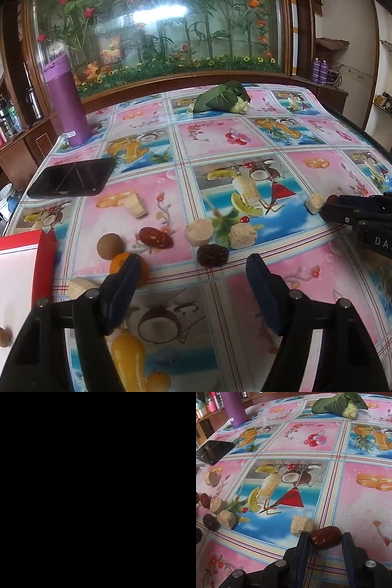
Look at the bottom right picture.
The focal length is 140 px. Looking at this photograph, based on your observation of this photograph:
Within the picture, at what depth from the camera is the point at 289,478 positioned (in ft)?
0.624

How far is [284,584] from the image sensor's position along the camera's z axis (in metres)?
0.066

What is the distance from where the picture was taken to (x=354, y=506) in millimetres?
139

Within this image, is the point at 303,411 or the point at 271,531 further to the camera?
the point at 303,411

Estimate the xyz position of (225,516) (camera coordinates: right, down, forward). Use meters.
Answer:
(-0.082, 0.029, 0.153)

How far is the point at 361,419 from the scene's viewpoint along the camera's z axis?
0.282m

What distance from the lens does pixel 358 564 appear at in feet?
0.235

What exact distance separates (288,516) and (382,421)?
307mm

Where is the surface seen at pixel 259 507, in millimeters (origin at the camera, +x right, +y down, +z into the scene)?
(-43, 21, 171)

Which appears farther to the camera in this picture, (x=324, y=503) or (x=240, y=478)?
(x=240, y=478)

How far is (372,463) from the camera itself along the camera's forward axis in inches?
6.87

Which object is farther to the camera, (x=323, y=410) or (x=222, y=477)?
(x=323, y=410)

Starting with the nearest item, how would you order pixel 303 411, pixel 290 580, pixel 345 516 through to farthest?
pixel 290 580, pixel 345 516, pixel 303 411

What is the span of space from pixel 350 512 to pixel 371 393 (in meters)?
1.111

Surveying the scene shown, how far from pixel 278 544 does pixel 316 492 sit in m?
0.072

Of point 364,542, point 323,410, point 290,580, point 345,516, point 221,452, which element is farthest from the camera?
point 323,410

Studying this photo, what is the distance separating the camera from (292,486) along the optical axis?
7.07 inches

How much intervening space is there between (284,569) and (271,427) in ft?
1.082

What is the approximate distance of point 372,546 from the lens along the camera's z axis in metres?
0.107

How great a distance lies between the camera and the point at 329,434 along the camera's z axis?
0.250 meters

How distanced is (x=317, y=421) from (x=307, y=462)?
15.9 cm

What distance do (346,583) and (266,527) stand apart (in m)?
0.097

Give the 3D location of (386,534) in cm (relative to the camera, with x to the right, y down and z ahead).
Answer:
(8.6, 4.2, 11.0)
